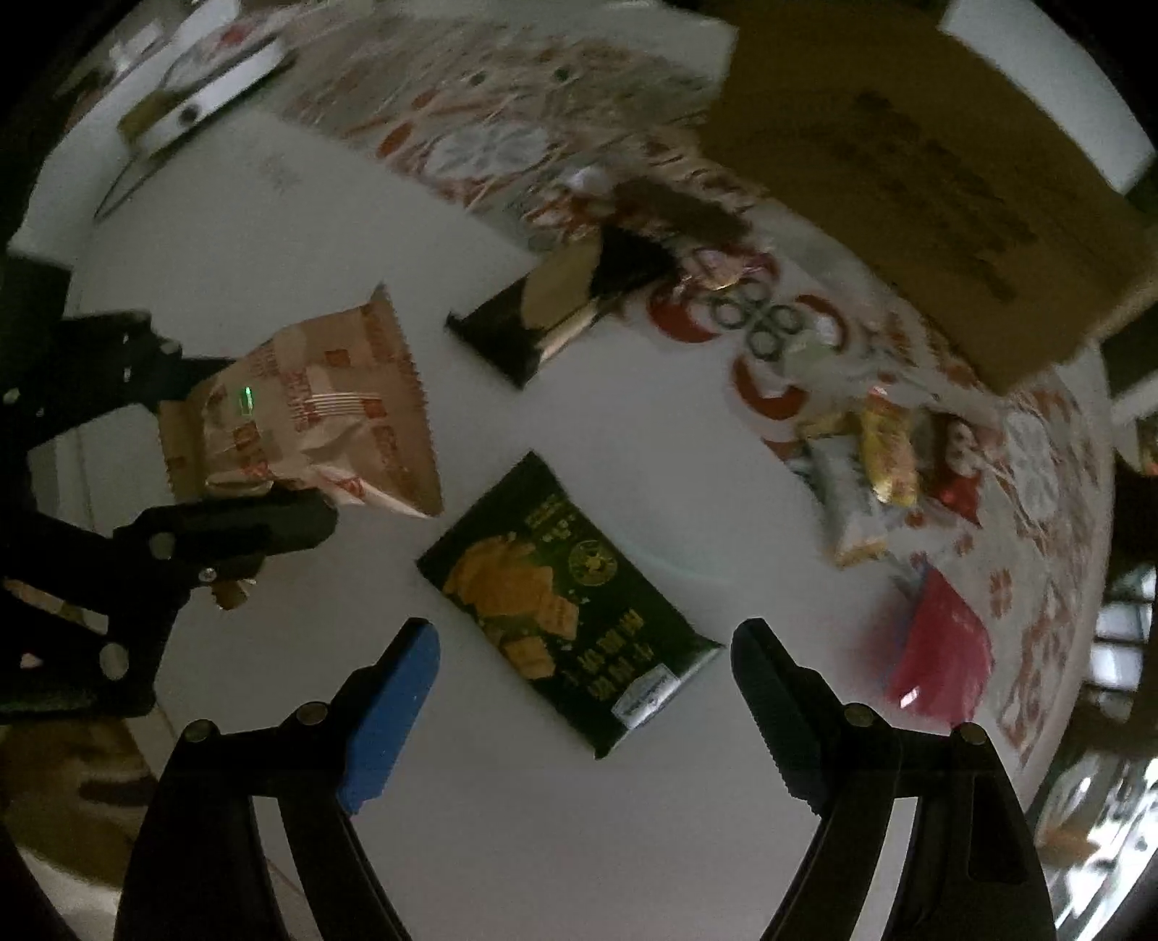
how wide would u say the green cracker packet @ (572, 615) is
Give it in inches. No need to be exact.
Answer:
around 2 in
